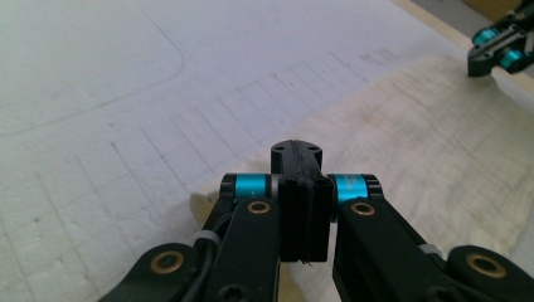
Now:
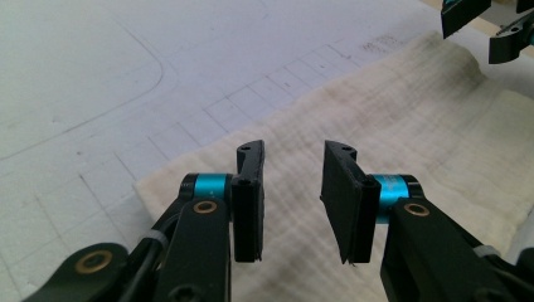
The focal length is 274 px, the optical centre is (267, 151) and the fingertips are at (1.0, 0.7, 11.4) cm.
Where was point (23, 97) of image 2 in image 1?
[63, 73]
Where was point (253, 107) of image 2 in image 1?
[261, 101]
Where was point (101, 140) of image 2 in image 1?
[129, 116]
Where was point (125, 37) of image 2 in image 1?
[151, 28]
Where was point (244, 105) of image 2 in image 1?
[253, 98]
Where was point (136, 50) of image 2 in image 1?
[161, 41]
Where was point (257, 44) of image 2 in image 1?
[268, 46]
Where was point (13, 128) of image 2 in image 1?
[55, 98]
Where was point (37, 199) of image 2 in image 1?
[77, 159]
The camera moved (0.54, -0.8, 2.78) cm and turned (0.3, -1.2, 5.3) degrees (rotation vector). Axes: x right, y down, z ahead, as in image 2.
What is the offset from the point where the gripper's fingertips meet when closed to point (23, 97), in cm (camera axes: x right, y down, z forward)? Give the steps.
Match in image 1: (63, 73)
Lens distortion: small
Without the rotation = (63, 73) rotated by (-0.3, 1.2, -5.3) degrees = (66, 94)
Shift in x = 66 − 23 = 43 px
Pixels from centre = 66 − 267 = -201 px
Depth = (focal length × move right − pixels from centre × move ahead) ÷ shift = (274 × 0.54 − (-201) × 2.78) ÷ 43 = (147.96 − (-558.78)) ÷ 43 = 706.74 ÷ 43 = 16.4 cm
Right of the camera = (x − centre x) × depth ÷ focal length = (23 − 267) × 16.4 ÷ 274 = -14.6 cm
Down from the camera = (y − centre y) × depth ÷ focal length = (97 − 151) × 16.4 ÷ 274 = -3.2 cm
From the fingertips = (right, down, depth) − fingertips = (-14.6, -3.2, 16.4) − (1.0, 0.7, 11.4) = (-15.6, -3.9, 5.0) cm
Is that point where the fingertips would close? no
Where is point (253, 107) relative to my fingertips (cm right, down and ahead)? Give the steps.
Match in image 1: (261, 101)
Lens distortion: small
Without the rotation = (261, 101) rotated by (-0.3, 1.2, -5.3) degrees = (262, 103)
Shift in x = 262 − 253 = 9 px, too small to triangulate
Depth by eye ≈ 18.8 cm
Right of the camera = (x − centre x) × depth ÷ focal length = (253 − 267) × 18.8 ÷ 274 = -1.0 cm
Down from the camera = (y − centre y) × depth ÷ focal length = (107 − 151) × 18.8 ÷ 274 = -3.0 cm
From the fingertips = (right, down, depth) − fingertips = (-1.0, -3.0, 18.8) − (1.0, 0.7, 11.4) = (-2.0, -3.7, 7.4) cm
Is that point where the fingertips would close? no
